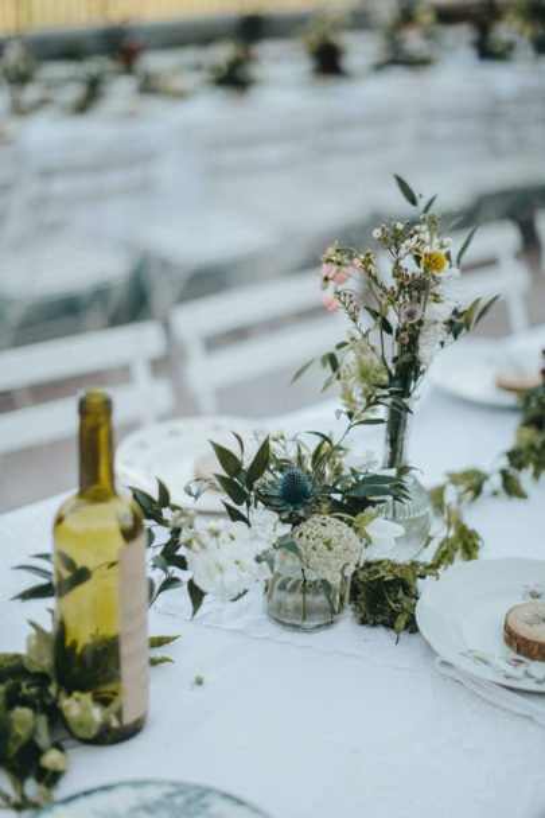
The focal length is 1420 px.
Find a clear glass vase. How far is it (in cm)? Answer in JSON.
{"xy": [415, 490], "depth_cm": 147.6}
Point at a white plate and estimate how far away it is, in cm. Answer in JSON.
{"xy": [179, 455], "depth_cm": 176.7}
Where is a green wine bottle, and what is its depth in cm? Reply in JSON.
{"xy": [102, 585], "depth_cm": 119.0}
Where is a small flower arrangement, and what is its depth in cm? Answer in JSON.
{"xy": [397, 332], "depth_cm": 142.1}
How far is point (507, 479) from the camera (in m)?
1.686
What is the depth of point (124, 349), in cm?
216.8
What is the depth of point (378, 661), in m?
1.344
